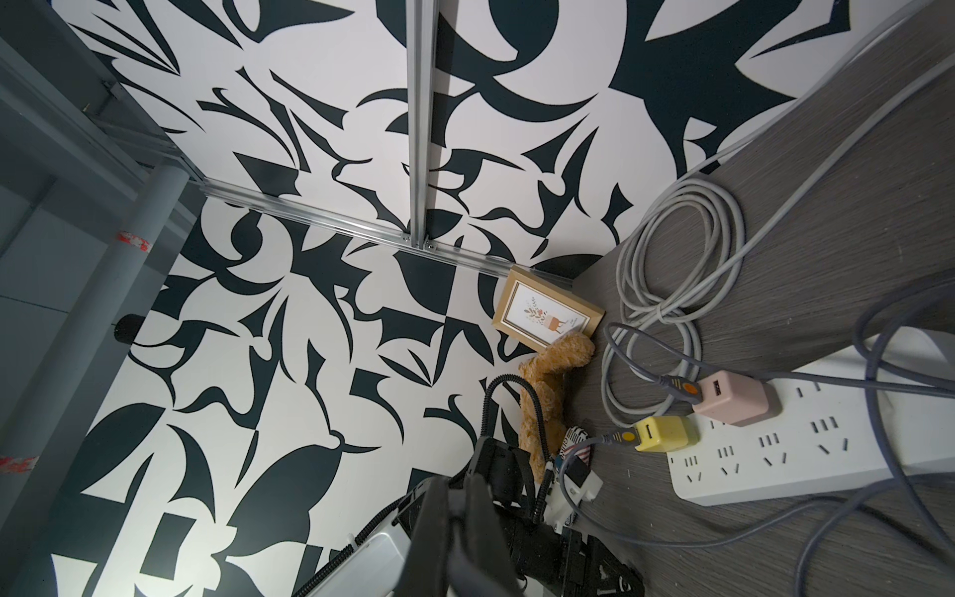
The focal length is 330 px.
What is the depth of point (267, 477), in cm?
67.0
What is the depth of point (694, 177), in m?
0.474
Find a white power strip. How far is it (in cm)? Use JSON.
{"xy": [811, 450], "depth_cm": 24.0}
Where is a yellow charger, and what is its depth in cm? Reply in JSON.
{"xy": [668, 434], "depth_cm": 32.7}
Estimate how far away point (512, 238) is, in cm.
74.4
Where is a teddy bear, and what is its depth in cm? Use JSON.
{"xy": [568, 353], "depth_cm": 62.7}
